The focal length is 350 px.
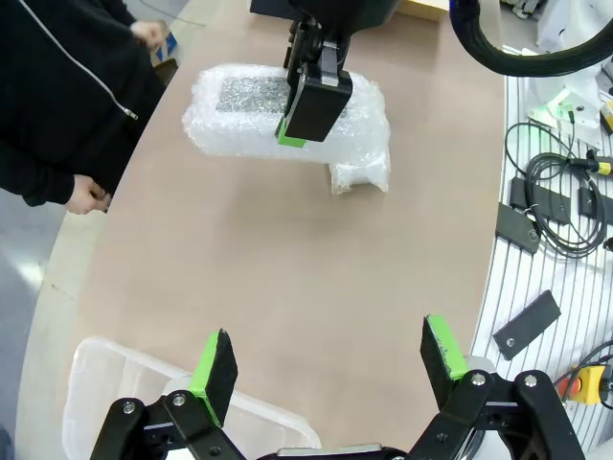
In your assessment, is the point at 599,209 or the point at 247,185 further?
the point at 599,209

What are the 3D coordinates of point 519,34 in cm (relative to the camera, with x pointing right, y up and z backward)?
(124.8, 116.5, -150.6)

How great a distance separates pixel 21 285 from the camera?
143.8cm

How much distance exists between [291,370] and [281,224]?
202mm

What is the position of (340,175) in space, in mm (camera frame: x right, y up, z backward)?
(45, 77, -451)

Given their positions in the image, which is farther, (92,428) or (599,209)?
(599,209)

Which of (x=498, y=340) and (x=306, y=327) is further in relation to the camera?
(x=498, y=340)

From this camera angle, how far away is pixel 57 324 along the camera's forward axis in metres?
1.385

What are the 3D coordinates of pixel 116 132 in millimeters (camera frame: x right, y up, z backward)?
(-393, 211, -624)

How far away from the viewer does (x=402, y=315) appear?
1.456 ft

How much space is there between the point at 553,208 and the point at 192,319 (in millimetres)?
705

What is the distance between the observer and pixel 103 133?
1.957 ft

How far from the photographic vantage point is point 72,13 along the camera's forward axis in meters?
0.413

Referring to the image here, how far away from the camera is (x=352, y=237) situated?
47.6 cm

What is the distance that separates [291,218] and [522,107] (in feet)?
2.031

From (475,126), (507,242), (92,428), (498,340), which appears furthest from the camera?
(507,242)

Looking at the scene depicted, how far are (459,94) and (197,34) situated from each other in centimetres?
186.0

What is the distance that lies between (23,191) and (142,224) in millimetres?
283

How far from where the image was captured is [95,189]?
0.647 m

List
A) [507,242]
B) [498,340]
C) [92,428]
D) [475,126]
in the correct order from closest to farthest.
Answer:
[92,428], [475,126], [498,340], [507,242]

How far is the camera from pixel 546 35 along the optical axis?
1348 millimetres

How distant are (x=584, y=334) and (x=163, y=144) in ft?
2.943

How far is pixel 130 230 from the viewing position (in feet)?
1.666
